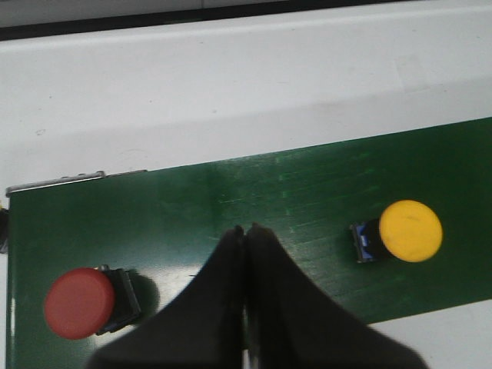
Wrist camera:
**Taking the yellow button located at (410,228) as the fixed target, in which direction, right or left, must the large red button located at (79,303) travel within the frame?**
right

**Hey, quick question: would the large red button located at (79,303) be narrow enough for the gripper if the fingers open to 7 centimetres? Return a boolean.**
true

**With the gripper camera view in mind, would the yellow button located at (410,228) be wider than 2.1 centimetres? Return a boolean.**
true

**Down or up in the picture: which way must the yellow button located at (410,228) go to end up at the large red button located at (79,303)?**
down

